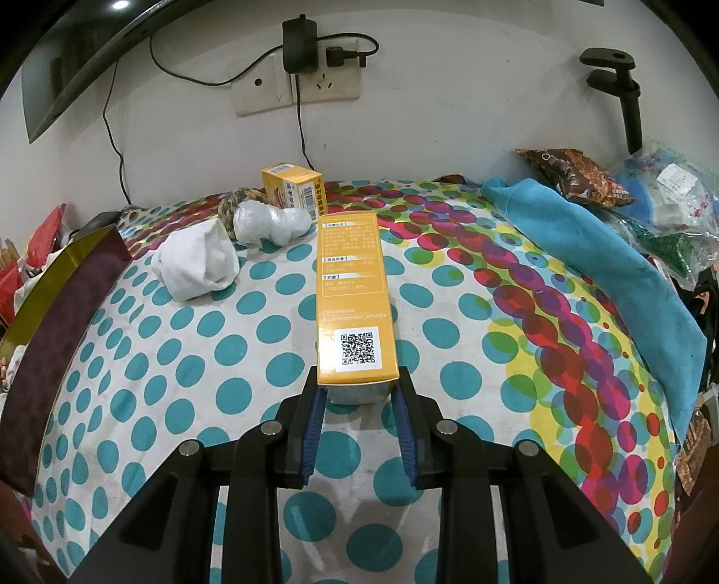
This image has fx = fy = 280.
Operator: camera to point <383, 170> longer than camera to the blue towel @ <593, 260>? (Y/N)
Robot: Y.
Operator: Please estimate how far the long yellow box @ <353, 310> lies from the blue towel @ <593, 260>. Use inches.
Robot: I get 8.8 inches.
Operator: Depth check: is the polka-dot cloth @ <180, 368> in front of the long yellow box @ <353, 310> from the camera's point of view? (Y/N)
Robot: N.
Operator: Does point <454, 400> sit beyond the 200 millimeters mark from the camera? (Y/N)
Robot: N.
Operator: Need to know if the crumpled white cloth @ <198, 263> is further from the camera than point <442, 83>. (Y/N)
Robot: N.
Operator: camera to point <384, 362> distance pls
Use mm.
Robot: Estimated at 98 millimeters.
